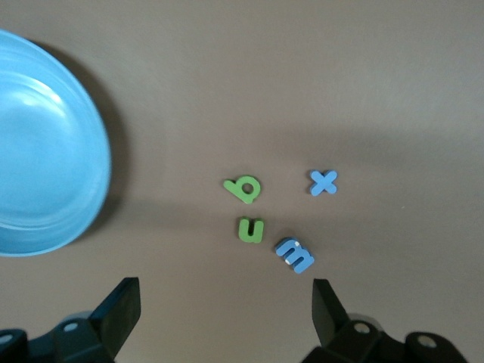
Q1. If this photo were flipped top-to-bottom, on which side of centre would the small blue x-shaped letter at 323,184 be: left or right?
A1. right

Q2. Seen from the wrist camera, should the robot steer its gripper right or left to approach the small blue x-shaped letter at 323,184?
A2. right

